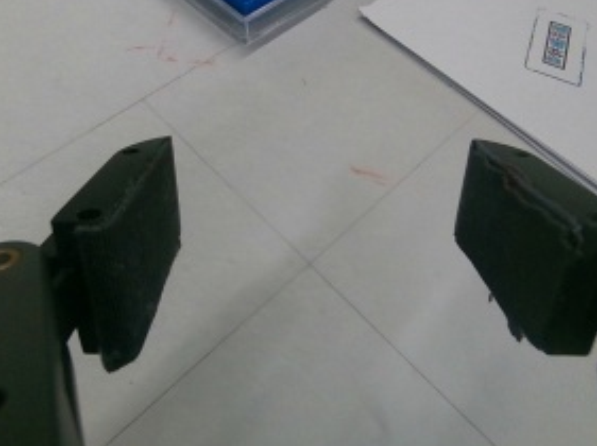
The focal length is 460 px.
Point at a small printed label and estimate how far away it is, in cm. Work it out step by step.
Pixel: (555, 56)
Opposite edges: (533, 40), (584, 53)
Span in pixels = sqrt((584 - 533)^2 + (53 - 40)^2) = 53 px
Actual span: about 2.3 cm
Distance = focal length * actual span / span in pixels = 460 * 2.3 / 53 = 20.0 cm
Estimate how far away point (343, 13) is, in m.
0.207
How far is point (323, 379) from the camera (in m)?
0.134
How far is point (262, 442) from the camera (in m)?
0.126
